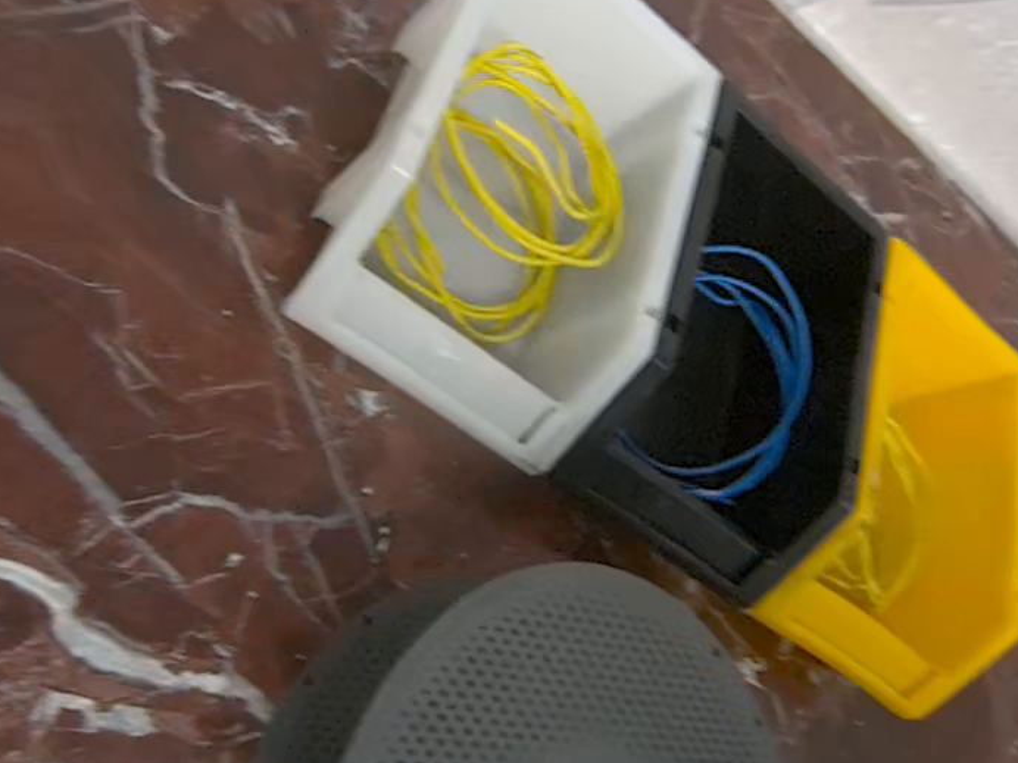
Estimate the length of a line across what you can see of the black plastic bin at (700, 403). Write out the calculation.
Real span ≈ 18.4 cm
Edges: (672, 556), (839, 190)
Span in pixels = √((839 - 672)² + (556 - 190)²) = 402 px
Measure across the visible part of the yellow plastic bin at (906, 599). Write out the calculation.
Real span ≈ 18.5 cm
Edges: (863, 687), (996, 334)
Span in pixels = √((996 - 863)² + (687 - 334)²) = 377 px
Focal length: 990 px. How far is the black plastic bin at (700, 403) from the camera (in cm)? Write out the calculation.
Depth = focal length · real span / span in pixels = 990 · 18.4 / 402 = 45.3 cm
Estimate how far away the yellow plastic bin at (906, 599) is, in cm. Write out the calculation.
Depth = focal length · real span / span in pixels = 990 · 18.5 / 377 = 48.6 cm
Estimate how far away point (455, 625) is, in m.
0.313
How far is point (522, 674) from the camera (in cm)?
32.1
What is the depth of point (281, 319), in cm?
38.0
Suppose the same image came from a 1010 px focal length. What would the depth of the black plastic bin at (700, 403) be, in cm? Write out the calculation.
Depth = focal length · real span / span in pixels = 1010 · 18.4 / 402 = 46.2 cm
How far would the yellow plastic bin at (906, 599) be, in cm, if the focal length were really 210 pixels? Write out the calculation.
Depth = focal length · real span / span in pixels = 210 · 18.5 / 377 = 10.3 cm
